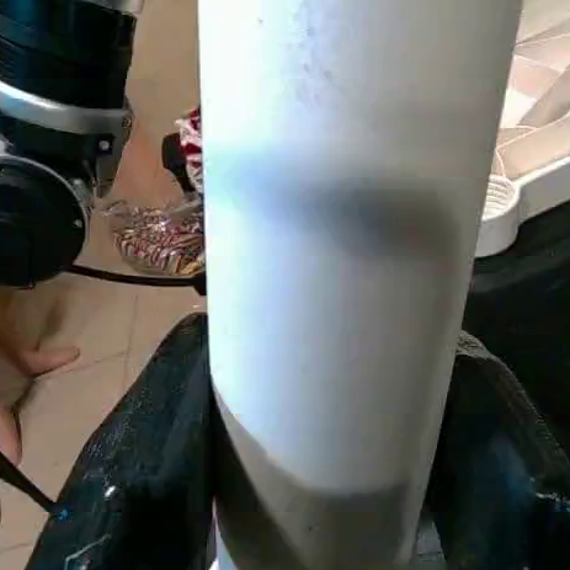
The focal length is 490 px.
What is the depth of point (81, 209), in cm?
24.2
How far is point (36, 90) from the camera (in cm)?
23.1
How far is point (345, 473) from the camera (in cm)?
7.5
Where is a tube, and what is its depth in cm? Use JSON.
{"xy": [351, 111], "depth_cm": 5.5}
